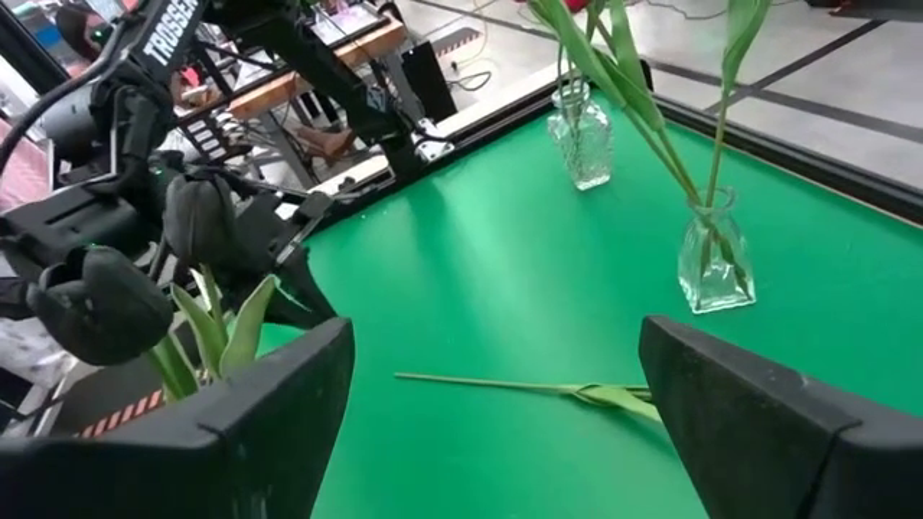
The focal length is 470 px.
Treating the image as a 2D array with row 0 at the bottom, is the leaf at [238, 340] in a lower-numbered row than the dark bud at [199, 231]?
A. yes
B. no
A
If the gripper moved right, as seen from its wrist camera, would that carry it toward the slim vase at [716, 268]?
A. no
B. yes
B
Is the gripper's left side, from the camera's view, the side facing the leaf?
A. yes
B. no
A
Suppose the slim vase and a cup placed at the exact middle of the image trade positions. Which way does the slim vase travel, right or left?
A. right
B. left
B
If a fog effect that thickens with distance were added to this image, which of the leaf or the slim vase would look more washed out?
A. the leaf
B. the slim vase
B
